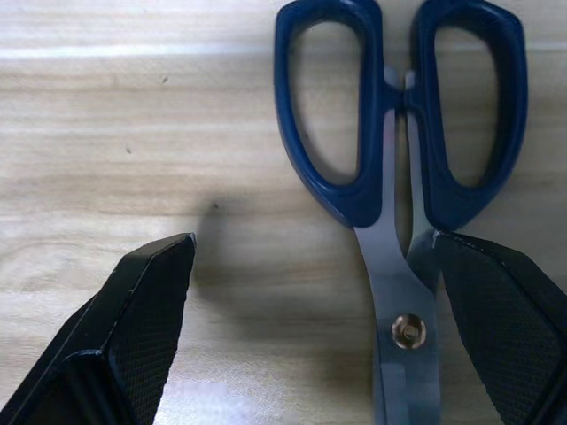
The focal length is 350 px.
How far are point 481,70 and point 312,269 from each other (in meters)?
0.092

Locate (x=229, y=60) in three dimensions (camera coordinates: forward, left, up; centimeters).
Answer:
(12.3, 1.8, 5.5)

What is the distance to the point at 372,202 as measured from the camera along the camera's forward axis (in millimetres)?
104

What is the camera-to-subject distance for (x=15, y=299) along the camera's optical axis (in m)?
0.110

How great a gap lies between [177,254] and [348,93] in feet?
0.257

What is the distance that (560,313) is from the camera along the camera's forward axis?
2.37 inches

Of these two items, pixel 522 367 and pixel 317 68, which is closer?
pixel 522 367

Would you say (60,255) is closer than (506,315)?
No

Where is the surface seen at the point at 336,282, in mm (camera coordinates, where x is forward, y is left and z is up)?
(108, -17, -20)

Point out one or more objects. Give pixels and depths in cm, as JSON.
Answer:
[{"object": "pivot", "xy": [408, 332], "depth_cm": 9.8}]

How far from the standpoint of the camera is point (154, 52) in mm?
125

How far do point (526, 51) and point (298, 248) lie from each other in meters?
0.107

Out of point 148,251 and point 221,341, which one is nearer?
point 148,251

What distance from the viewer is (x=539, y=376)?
0.202ft

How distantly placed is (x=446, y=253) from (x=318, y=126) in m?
0.057

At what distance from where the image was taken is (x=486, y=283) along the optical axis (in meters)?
0.076

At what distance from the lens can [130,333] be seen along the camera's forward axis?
64 mm

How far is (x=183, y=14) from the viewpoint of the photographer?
0.418 ft
